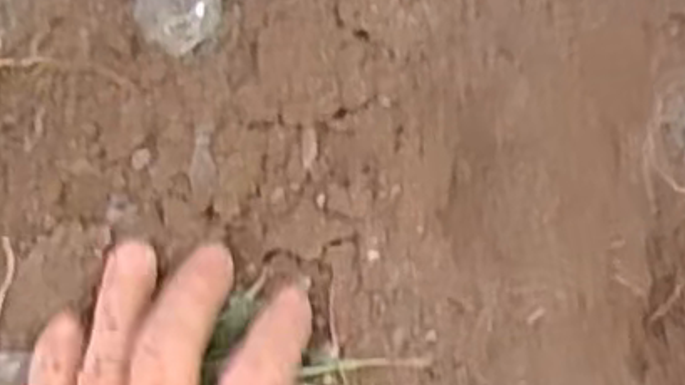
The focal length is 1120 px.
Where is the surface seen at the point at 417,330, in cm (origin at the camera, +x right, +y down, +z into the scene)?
(2.7, 4.9, 39.2)

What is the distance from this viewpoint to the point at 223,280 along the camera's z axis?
384 mm

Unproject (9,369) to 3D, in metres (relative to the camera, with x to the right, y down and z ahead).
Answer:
(-0.112, 0.059, 0.375)

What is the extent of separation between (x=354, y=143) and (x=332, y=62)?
1.19 inches

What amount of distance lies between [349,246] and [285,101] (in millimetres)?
60

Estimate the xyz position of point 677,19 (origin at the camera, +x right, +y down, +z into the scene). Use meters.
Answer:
(0.155, -0.080, 0.519)

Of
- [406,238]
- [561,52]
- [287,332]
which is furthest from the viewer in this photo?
[561,52]

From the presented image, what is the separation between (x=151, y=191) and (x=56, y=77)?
0.181ft

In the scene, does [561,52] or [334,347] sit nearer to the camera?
[334,347]

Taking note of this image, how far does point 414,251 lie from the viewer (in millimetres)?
400

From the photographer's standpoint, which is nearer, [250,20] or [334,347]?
[334,347]

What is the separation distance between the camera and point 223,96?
41.8 centimetres

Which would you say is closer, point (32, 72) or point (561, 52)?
point (32, 72)

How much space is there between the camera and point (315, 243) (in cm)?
39.2

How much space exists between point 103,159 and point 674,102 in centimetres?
29.4

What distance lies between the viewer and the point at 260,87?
415 mm

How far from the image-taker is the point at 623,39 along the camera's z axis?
1.658ft

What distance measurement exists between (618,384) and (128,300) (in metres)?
0.27

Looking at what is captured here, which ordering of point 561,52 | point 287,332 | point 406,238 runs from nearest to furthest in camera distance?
point 287,332, point 406,238, point 561,52

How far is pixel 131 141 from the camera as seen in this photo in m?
0.41

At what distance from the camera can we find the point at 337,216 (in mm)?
397

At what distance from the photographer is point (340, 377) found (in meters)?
0.38

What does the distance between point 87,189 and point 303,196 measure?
0.08m
